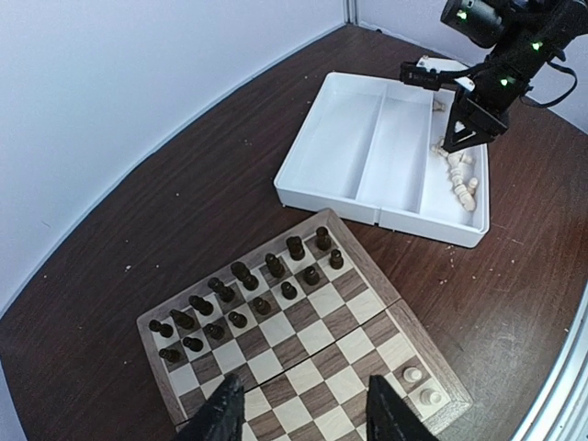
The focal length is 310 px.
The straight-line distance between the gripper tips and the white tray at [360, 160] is 390 mm.
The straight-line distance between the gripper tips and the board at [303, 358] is 220 mm.
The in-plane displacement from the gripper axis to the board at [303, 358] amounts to 2 mm to the left and 157 mm down.
